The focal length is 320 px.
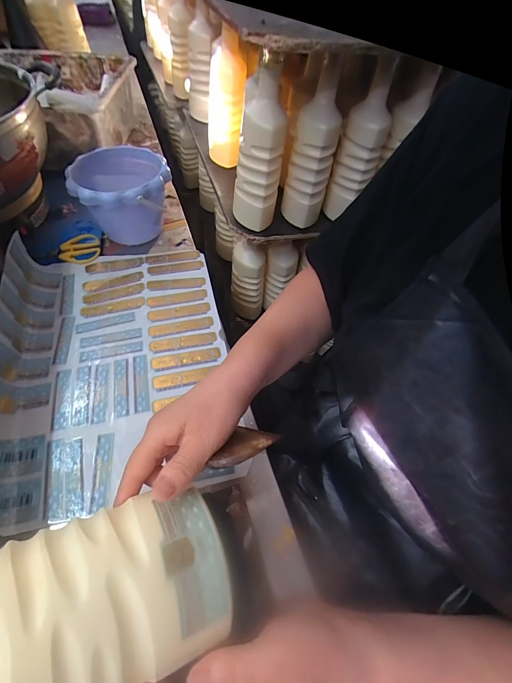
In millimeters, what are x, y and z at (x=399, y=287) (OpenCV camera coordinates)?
(114, -43, 253)

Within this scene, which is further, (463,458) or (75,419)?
(75,419)

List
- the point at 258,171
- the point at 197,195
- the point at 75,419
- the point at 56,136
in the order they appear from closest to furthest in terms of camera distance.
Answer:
the point at 75,419, the point at 258,171, the point at 56,136, the point at 197,195

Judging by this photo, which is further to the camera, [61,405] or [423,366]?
[61,405]

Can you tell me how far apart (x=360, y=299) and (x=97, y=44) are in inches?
77.82

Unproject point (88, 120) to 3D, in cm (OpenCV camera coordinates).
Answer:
(-30.7, -40.5, 58.4)

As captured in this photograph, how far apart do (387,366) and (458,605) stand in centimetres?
22.8

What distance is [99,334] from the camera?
0.460 metres

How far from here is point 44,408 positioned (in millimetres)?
391

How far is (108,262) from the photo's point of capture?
538mm

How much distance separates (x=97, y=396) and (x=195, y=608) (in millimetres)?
275

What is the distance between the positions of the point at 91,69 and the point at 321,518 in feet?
3.400

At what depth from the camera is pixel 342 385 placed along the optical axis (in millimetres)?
299

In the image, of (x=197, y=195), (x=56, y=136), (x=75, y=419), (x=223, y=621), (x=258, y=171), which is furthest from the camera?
(x=197, y=195)

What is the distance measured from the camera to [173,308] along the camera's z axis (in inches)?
19.49

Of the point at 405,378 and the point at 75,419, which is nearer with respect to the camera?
the point at 405,378

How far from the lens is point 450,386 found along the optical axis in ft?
0.745

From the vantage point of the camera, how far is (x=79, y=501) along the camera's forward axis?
34.1 cm

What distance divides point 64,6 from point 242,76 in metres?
0.584

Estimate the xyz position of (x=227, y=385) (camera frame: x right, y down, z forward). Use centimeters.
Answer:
(-2.4, 3.8, 27.1)

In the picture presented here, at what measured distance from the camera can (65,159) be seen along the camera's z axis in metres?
0.645

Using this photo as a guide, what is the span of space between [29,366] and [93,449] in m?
0.154

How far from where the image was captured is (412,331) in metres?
0.242
